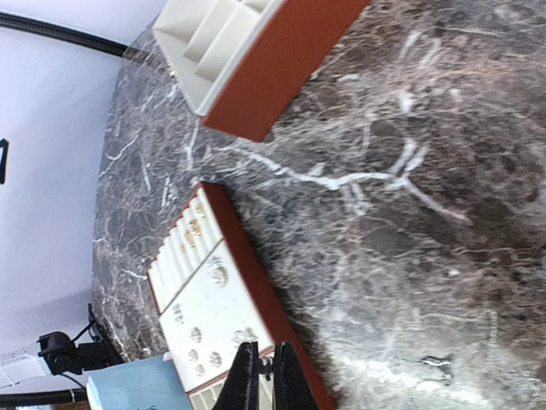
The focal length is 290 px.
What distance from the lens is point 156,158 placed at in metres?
0.39

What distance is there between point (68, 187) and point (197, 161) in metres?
0.54

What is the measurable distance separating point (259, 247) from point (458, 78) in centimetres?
18.2

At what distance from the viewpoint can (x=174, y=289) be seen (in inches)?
10.80

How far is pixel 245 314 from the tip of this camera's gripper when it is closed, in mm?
110

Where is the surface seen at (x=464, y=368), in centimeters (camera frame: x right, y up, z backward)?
(10.5, -8.5, -11.2)

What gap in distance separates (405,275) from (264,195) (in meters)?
0.12

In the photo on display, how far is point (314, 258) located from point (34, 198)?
2.340 ft

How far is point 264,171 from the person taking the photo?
230 millimetres

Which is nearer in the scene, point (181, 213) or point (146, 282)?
point (181, 213)

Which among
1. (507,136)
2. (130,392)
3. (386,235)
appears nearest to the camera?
(507,136)

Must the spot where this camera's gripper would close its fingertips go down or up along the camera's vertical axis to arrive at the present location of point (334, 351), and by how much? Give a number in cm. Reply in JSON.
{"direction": "down", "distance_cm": 4.2}

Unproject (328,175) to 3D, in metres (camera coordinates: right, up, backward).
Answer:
(0.042, 0.020, -0.189)

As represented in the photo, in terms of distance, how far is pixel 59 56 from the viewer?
579 millimetres

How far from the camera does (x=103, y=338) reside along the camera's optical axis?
0.53 metres

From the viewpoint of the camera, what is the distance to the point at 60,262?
0.62 m

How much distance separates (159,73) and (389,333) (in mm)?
468

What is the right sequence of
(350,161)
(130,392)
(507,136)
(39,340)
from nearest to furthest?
(507,136)
(350,161)
(130,392)
(39,340)

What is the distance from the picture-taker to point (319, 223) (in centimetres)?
19.0

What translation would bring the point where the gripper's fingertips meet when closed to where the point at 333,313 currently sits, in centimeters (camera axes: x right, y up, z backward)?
(4.4, -1.6, -8.1)

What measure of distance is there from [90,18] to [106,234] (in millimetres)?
535

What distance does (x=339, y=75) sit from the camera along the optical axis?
0.613ft

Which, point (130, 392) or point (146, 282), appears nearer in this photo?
point (130, 392)

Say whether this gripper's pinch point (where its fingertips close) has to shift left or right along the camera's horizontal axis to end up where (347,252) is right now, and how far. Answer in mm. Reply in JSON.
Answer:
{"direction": "right", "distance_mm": 50}

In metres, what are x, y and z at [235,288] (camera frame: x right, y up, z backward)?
(-0.022, -0.061, -0.209)

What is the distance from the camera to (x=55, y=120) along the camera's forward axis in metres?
0.59

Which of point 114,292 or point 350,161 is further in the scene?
point 114,292
